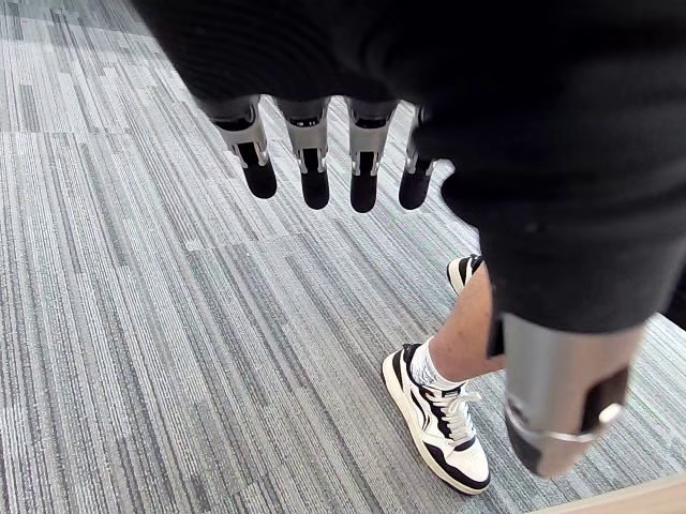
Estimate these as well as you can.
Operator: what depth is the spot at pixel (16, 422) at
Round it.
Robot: 43 centimeters
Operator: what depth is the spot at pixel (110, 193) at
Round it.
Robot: 75 centimeters
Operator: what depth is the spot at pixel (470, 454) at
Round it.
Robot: 57 centimeters
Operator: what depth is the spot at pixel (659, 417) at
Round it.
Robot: 93 centimeters
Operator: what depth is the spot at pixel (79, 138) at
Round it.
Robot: 83 centimeters
